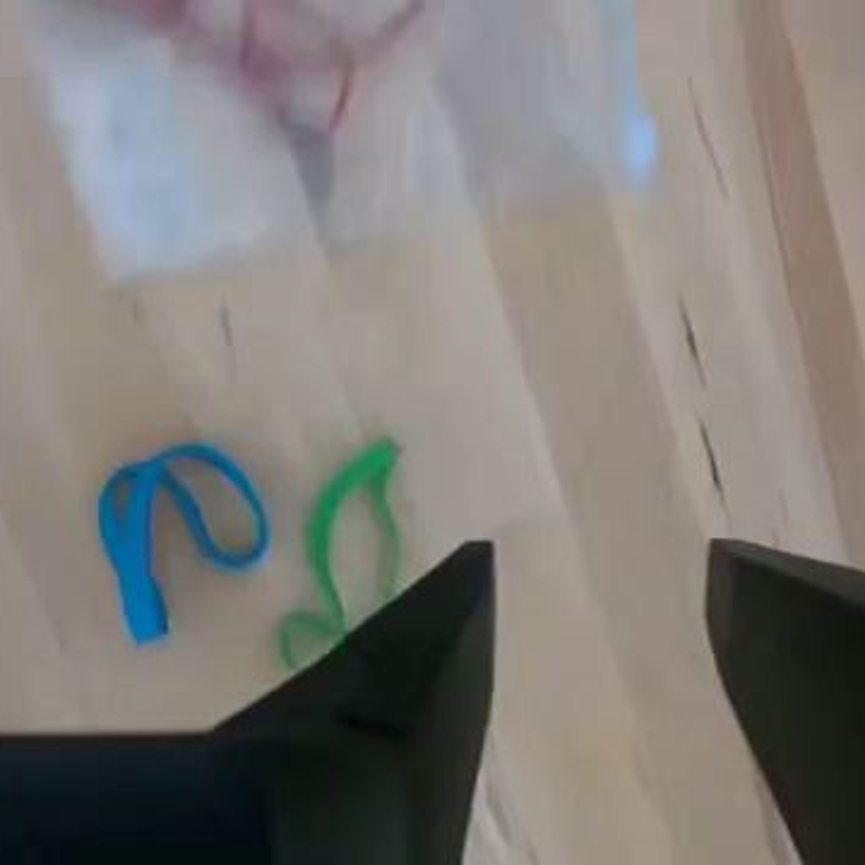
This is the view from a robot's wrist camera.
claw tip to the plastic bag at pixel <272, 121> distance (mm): 149
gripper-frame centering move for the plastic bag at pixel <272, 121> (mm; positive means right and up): -74, 62
